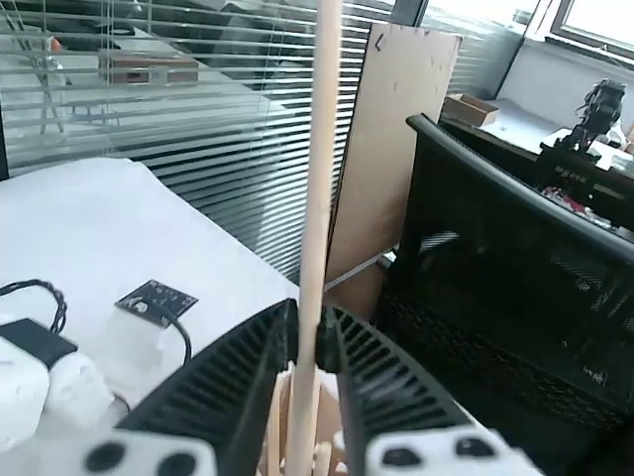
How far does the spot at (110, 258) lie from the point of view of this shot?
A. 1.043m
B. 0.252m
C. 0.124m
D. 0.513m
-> D. 0.513m
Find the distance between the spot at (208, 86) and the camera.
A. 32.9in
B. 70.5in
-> A. 32.9in
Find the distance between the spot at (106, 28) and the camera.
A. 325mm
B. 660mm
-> B. 660mm
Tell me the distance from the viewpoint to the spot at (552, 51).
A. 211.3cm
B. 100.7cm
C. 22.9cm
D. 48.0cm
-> A. 211.3cm
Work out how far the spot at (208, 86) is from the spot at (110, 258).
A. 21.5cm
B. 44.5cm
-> B. 44.5cm
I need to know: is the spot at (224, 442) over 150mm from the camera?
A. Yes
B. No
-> B. No
